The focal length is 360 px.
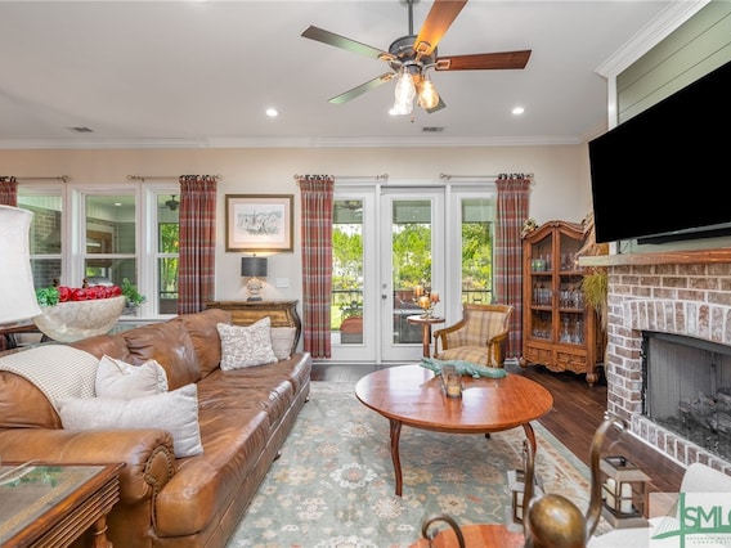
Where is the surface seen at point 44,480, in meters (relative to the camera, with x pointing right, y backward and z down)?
(-0.91, -1.02, 0.58)

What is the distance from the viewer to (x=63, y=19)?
2.38 metres

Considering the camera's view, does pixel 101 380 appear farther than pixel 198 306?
No

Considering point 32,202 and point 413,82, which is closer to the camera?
point 413,82

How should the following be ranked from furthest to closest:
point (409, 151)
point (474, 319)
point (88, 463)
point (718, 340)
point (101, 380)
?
point (409, 151), point (474, 319), point (718, 340), point (101, 380), point (88, 463)

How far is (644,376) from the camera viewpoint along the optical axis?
2.57 meters

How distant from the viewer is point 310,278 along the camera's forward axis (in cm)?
440

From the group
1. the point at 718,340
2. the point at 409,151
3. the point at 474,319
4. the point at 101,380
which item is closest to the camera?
the point at 101,380

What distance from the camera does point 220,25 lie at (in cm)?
240

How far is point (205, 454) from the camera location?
1.47 meters

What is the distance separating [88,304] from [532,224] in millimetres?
4213

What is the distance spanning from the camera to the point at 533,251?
424cm

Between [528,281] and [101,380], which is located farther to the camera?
[528,281]

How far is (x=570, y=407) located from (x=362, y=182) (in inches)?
129

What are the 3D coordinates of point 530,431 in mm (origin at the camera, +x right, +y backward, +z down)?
(863, -1847, 822)

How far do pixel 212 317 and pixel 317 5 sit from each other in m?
2.44

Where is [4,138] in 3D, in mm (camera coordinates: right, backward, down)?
(-4434, -4420, -1670)

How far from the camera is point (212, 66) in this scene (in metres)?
2.89

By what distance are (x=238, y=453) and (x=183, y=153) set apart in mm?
4175

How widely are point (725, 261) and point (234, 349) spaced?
3.16m

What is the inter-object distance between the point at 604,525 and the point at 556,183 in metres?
3.85

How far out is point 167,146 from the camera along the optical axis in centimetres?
452

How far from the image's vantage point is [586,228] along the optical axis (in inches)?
142
